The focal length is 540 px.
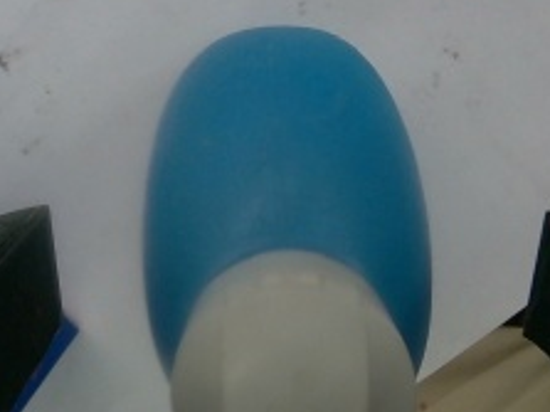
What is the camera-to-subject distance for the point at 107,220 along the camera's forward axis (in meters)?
0.252

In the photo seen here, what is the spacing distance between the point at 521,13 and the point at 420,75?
4.8cm

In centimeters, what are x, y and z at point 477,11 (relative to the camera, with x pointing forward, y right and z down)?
(23.0, 8.5, -8.2)

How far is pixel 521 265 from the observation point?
261 mm

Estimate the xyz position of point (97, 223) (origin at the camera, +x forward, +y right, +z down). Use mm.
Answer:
(252, -85, 8)

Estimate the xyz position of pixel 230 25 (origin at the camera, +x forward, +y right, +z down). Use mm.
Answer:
(229, -19, -78)

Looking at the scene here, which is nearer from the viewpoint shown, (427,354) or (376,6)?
(376,6)

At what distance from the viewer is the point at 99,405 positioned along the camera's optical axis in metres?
0.282

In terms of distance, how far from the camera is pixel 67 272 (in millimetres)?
259

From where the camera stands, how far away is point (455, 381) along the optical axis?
1.493 ft

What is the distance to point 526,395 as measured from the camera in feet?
1.451

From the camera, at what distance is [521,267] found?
26.1cm

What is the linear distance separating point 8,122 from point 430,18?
192 millimetres

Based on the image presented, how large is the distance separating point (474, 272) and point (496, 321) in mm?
28

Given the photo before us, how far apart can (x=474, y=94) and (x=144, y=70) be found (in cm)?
14.6

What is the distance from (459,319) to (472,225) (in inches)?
1.87

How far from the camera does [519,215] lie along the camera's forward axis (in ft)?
0.837

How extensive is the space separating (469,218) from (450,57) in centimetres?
7.4

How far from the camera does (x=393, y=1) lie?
0.753ft

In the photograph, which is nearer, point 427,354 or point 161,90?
point 161,90
